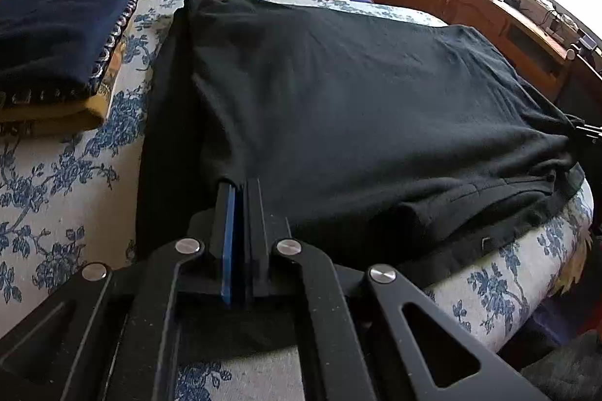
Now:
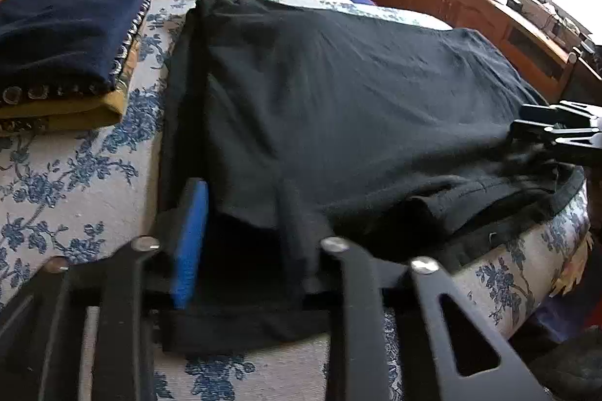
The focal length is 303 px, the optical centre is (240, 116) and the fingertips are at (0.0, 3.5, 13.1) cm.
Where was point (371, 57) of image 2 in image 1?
[361, 56]
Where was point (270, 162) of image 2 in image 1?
[254, 165]
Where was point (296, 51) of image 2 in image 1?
[282, 51]
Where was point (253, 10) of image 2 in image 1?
[240, 8]
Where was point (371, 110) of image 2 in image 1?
[361, 111]
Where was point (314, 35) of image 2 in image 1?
[302, 34]
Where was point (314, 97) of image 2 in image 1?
[301, 98]
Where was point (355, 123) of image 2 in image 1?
[344, 124]
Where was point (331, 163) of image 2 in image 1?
[317, 166]
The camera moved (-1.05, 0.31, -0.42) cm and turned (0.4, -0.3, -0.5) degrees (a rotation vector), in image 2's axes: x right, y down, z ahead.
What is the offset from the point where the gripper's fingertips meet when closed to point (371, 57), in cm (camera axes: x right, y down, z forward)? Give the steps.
In image 1: (361, 56)
Lens distortion: small
Corrected for the turn = (361, 56) rotated by (-0.4, 0.3, 0.5) degrees = (363, 59)
Shift in x = 363 - 371 = -8 px, too small to triangulate
Depth by eye ~ 30.7 cm
Right of the camera ~ 14.4 cm
Down from the camera ~ -6.5 cm
From the fingertips = (right, down, depth) - fingertips = (14.4, -6.5, 30.7) - (0.0, 3.5, 13.1) = (14.4, -10.0, 17.6) cm
If I closed now, would that point be between the fingertips? no
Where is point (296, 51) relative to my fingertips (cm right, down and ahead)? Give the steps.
In image 1: (282, 51)
Lens distortion: small
Corrected for the turn = (282, 51) rotated by (-0.4, 0.3, 0.5) degrees = (284, 54)
Shift in x = 284 - 296 = -12 px
Pixels from centre = 284 - 240 = 44 px
Depth = (focal length * move right - pixels from centre * move ahead) / shift = (303 * (-1.05) - 44 * (-0.42)) / (-12) = (-318.15 - (-18.48)) / (-12) = -299.67 / (-12) = 25.0 cm
Right of the camera ~ 4.7 cm
Down from the camera ~ -5.5 cm
From the fingertips = (right, down, depth) - fingertips = (4.7, -5.5, 25.0) - (0.0, 3.5, 13.1) = (4.7, -9.0, 11.9) cm
If I closed now, would that point be between the fingertips? no
